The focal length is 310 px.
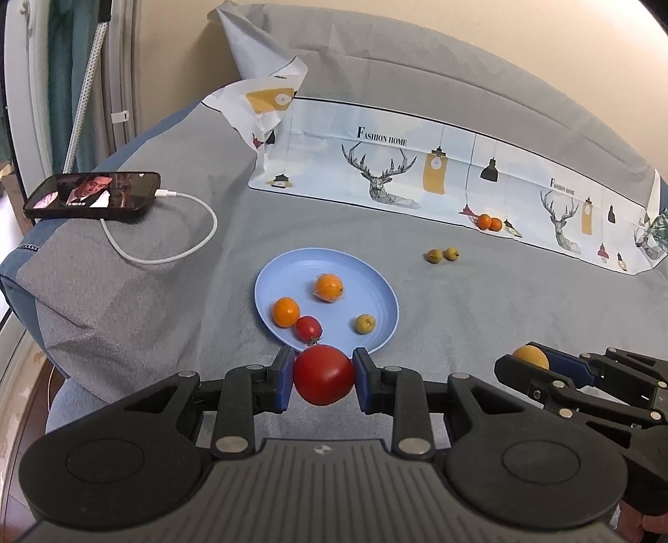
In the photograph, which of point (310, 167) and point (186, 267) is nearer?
point (186, 267)

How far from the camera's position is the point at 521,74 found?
22.93 inches

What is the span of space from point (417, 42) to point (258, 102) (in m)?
0.413

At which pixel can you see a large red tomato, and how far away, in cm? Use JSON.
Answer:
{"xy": [324, 379], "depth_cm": 13.1}

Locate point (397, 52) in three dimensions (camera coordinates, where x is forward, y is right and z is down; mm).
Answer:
(580, 169, -539)

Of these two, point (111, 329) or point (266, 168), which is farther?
point (266, 168)

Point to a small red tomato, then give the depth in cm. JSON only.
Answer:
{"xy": [309, 328], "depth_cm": 36.7}

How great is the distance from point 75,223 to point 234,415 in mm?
273

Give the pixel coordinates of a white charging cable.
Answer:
[215,223]

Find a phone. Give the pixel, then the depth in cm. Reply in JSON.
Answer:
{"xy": [94, 195], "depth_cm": 23.9}

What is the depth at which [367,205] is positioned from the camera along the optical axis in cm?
65.5

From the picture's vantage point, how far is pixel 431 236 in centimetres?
61.8

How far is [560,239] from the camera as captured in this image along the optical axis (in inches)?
29.59

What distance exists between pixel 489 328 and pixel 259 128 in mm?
594

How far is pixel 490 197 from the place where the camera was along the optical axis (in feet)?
2.482

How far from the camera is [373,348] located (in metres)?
0.376

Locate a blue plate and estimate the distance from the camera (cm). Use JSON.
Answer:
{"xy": [376, 293], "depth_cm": 45.1}

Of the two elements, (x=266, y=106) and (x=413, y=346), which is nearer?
(x=413, y=346)

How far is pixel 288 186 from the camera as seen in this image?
65.3cm

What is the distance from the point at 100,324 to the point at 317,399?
171 millimetres

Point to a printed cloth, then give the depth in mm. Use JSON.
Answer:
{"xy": [418, 167], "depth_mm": 733}

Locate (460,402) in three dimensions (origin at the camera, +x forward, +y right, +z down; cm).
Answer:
(7.8, 3.8, 3.5)

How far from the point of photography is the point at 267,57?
22.00 inches
